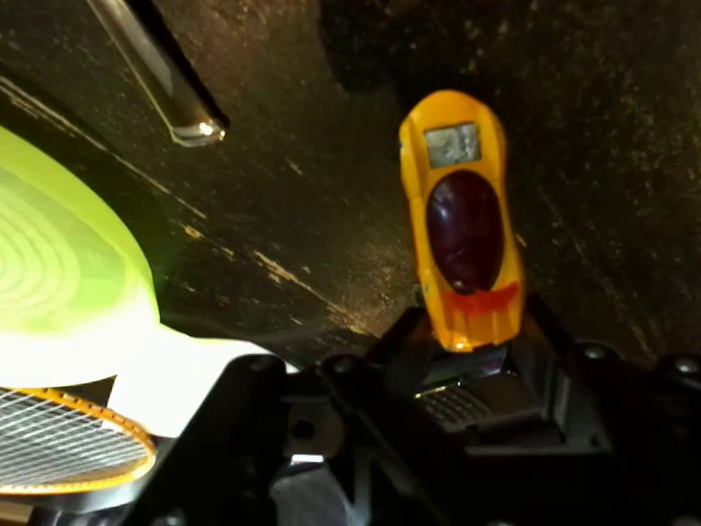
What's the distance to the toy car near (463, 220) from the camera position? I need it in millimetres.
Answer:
Around 136mm.
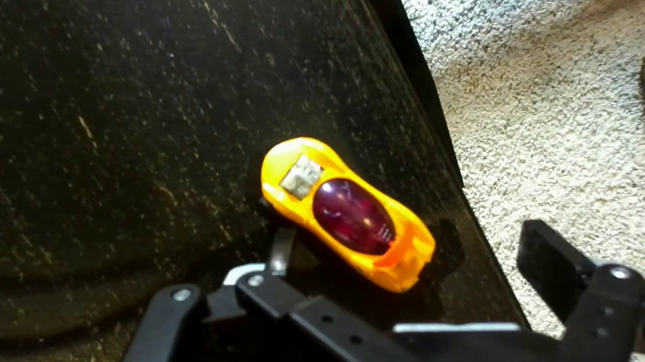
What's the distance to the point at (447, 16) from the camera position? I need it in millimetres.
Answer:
Around 661mm.
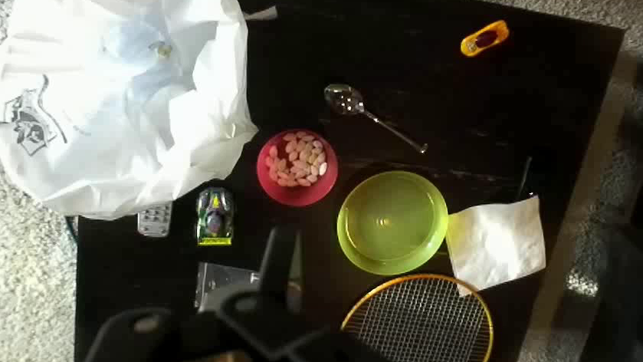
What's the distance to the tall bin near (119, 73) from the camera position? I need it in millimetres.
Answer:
Around 584mm.
